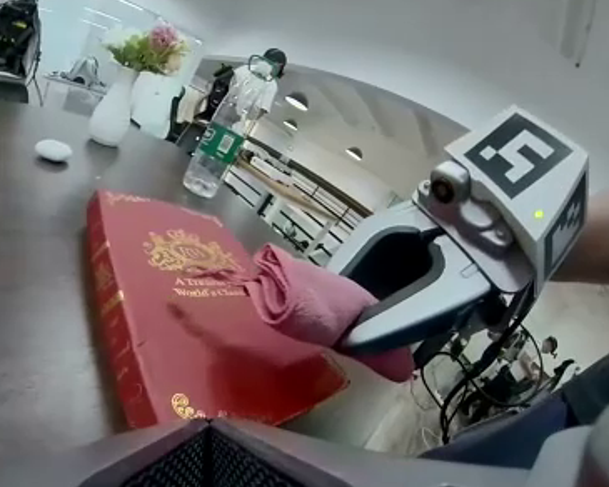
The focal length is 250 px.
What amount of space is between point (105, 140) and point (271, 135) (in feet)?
16.452

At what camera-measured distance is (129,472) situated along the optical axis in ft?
0.121

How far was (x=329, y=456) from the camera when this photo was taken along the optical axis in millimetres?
60

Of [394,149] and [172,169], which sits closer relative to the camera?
[172,169]

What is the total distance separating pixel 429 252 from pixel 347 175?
4858 mm

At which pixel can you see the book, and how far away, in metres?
[177, 319], 0.141 metres

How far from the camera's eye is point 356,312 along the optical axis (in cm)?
15.2

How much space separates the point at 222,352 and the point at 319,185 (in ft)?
10.562

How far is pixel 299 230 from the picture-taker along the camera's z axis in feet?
10.255

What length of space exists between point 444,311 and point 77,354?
229 mm

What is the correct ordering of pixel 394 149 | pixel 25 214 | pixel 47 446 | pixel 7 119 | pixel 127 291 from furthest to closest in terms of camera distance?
pixel 394 149, pixel 7 119, pixel 25 214, pixel 127 291, pixel 47 446

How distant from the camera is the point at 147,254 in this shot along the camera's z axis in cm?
17.6

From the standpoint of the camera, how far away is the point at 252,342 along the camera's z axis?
171 mm

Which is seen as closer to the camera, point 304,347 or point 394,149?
point 304,347

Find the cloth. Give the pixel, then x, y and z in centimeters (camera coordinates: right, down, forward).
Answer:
(304, 299), at (0.1, 2.6, 11.9)

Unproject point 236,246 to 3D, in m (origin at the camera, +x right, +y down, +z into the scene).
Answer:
(-0.080, 0.002, 0.297)

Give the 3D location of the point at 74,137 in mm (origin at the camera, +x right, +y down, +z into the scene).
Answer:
(-513, -293, 429)

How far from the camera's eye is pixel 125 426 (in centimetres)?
9.3

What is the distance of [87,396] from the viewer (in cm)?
9.0
